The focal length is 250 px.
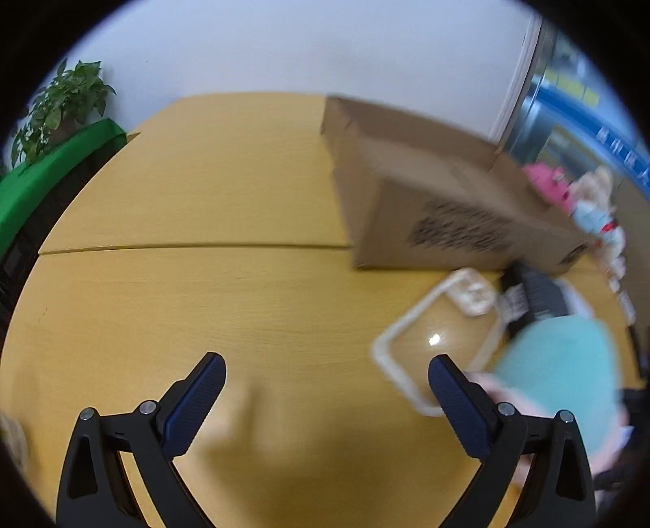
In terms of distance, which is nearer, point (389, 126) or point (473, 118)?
point (389, 126)

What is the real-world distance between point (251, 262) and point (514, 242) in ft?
0.832

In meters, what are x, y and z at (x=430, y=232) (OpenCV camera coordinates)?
(0.085, -0.039, 0.186)

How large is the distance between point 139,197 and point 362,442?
1.180ft

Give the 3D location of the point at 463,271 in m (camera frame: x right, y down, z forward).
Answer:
(0.140, -0.010, 0.227)

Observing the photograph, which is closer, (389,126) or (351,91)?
(389,126)

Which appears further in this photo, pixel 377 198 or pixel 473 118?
pixel 473 118

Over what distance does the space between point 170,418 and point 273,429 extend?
0.291ft

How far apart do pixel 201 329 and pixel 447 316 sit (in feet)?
0.671

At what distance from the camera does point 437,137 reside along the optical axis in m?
0.420

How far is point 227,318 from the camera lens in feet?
0.576

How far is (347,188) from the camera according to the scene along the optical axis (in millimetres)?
238

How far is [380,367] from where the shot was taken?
170 millimetres

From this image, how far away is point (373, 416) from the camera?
14.7 cm

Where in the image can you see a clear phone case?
[436, 338]

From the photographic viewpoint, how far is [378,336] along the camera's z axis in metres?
0.186

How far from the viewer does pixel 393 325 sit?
0.635ft

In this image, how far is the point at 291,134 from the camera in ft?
1.310
